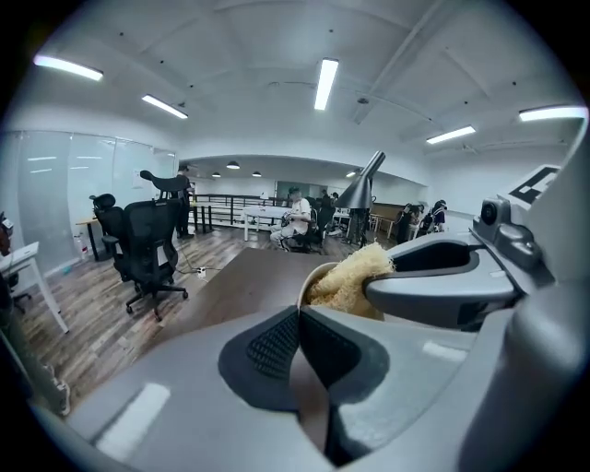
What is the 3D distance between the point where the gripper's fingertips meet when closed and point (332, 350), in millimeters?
45

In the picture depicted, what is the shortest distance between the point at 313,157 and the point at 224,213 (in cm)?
304.7

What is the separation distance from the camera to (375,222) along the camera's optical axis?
4.97 meters

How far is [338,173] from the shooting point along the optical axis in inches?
192.55

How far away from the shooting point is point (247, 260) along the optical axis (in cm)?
58.8

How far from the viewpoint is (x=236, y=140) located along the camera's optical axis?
3.09m

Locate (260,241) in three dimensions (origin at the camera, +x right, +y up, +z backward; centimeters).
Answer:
(-79.3, -9.1, -294.2)

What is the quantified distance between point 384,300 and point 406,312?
0.02 m

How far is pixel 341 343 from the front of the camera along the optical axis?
67mm

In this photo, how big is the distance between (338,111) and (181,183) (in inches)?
152.40

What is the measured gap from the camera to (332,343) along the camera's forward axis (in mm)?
71

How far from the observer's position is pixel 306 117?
2.83 meters

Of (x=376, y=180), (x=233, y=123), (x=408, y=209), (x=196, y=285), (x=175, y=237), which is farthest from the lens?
(x=376, y=180)

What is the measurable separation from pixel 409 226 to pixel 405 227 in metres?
0.18

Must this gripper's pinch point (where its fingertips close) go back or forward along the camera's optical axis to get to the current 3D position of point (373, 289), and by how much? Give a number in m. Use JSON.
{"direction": "back", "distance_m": 0.023}

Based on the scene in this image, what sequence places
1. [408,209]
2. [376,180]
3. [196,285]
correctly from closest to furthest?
1. [196,285]
2. [408,209]
3. [376,180]

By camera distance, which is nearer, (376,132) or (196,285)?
(196,285)

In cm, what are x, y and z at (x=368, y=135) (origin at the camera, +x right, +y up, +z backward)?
(188.0, 270.2, -296.2)

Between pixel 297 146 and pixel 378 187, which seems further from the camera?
pixel 378 187

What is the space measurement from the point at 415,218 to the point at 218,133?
642.0 centimetres

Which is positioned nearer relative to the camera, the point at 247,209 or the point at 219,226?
the point at 247,209

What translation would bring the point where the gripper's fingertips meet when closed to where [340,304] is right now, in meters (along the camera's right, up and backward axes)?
(0.031, -0.006, -0.004)

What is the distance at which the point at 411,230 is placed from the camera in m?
3.72

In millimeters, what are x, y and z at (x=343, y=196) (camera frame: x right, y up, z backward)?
(162, 144, -463)

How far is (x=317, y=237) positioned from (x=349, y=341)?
7.561ft

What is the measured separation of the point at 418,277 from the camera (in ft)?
0.23

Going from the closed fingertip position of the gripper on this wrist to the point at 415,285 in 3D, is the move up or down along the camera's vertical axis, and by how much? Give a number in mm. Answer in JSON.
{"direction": "up", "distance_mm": 25}
